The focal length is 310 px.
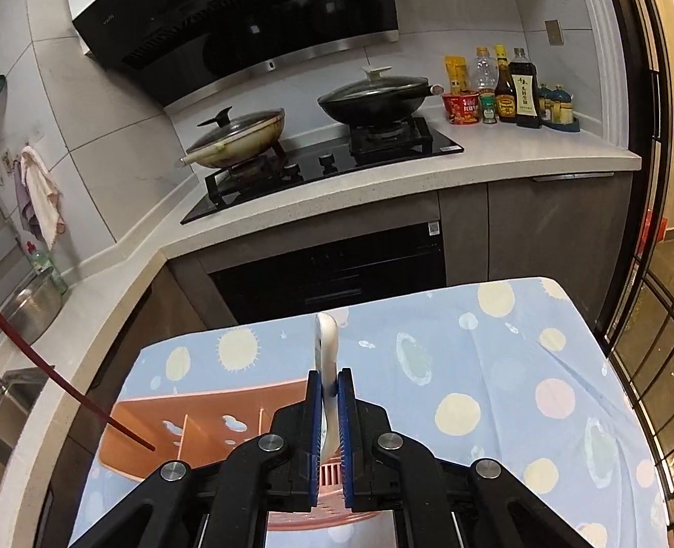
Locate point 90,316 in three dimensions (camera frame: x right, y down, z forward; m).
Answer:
(-0.544, 0.079, 0.535)

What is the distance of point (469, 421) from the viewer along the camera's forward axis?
0.26 metres

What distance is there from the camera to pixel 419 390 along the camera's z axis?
0.30m

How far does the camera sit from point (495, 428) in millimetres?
243

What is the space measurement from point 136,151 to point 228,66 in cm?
42.1

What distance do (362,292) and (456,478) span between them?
2.470 feet

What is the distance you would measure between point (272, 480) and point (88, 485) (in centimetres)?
45.5

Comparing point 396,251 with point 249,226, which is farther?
point 396,251

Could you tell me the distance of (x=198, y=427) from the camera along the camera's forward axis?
0.660 feet

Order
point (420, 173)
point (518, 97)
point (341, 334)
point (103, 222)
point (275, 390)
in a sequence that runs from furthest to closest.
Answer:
point (518, 97) > point (103, 222) > point (420, 173) > point (341, 334) > point (275, 390)

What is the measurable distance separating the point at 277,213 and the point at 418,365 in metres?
0.46

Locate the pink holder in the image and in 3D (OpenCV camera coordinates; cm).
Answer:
(207,419), at (-9.5, 10.5, 19.9)

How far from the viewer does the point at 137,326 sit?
0.58 m

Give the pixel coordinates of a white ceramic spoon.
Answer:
(327, 340)

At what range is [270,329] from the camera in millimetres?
401

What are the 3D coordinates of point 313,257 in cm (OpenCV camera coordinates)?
(-5.6, -3.9, 74.8)

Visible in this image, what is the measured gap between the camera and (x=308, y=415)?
0.274 feet

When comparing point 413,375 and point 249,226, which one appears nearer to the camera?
point 413,375

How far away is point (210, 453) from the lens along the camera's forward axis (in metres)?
0.20
